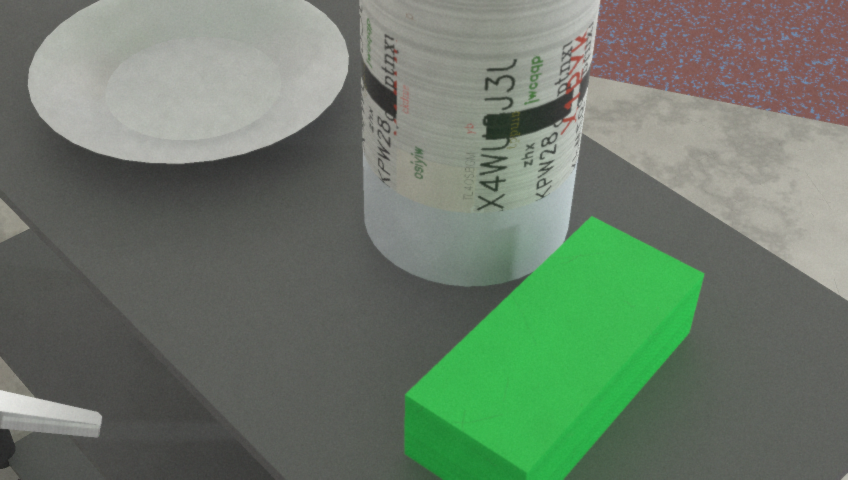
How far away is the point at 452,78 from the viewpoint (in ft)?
1.348

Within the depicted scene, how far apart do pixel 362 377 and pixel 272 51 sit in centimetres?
20.9

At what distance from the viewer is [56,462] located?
33.16 inches

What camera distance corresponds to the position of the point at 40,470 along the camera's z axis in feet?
2.747

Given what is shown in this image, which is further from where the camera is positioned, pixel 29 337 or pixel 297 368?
pixel 29 337

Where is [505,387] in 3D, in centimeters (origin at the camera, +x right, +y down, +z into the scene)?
(2.7, 5.0, 40.0)

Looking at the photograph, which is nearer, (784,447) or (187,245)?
(784,447)

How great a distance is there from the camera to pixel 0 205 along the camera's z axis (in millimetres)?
1048

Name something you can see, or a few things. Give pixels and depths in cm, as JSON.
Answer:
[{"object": "block", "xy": [552, 361], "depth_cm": 40.9}]

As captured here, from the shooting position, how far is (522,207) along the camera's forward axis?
0.456 metres

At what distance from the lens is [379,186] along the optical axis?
46.9cm

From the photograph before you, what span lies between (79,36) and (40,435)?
15.17 inches

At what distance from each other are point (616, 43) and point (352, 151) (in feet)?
6.069

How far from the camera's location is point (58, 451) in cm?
84.9

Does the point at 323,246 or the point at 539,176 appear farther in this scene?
the point at 323,246

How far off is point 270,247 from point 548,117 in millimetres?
134

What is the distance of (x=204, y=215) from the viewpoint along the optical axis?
0.508m

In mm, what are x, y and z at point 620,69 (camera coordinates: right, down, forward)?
(371, -322, 2250)
